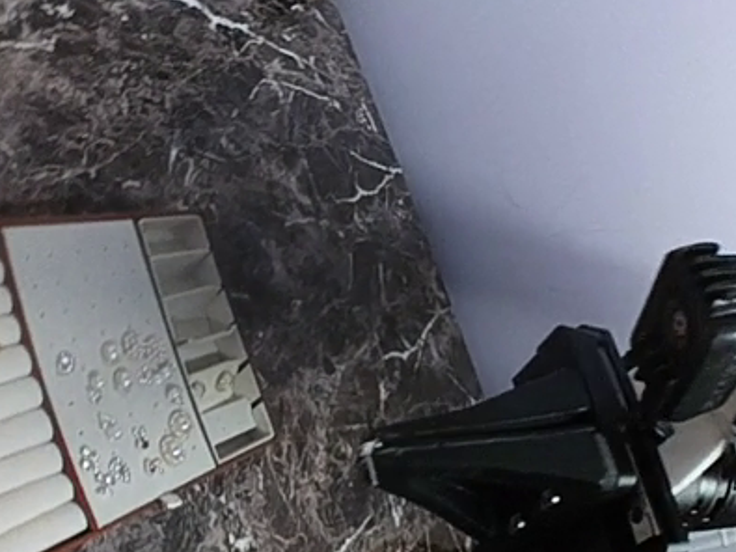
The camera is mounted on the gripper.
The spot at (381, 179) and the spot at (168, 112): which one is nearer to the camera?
Between the spot at (381, 179) and the spot at (168, 112), the one that comes first in depth is the spot at (168, 112).
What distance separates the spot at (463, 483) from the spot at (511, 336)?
The direct distance between the spot at (463, 483) and the spot at (511, 336) works out to 60.5 centimetres.
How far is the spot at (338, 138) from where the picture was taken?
The spot at (338, 138) is at a depth of 65.3 centimetres.
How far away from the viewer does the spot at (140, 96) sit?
The z-distance from the camera to the spot at (140, 96) is 41.6 centimetres.
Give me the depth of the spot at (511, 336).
The spot at (511, 336) sits 80.5 centimetres from the camera.
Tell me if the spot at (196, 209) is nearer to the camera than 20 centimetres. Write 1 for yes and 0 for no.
0
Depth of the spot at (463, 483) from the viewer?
The camera depth at the spot at (463, 483) is 21.9 centimetres.
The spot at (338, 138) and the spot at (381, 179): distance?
The actual distance between the spot at (338, 138) and the spot at (381, 179) is close to 8.0 centimetres.
